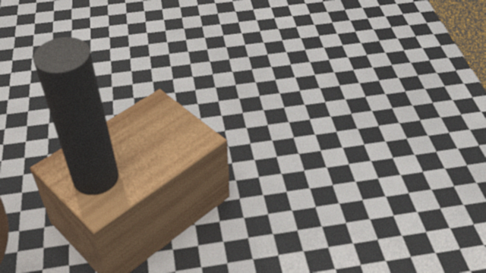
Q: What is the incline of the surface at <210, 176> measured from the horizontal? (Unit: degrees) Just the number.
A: 90
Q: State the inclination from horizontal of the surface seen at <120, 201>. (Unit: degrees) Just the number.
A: 0
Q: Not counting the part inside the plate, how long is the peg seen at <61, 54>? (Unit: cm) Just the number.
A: 6.7
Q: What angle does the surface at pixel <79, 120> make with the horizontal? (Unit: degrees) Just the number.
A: 90
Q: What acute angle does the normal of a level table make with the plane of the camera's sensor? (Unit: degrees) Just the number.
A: 47
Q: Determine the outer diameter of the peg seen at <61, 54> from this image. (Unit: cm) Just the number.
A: 2.0
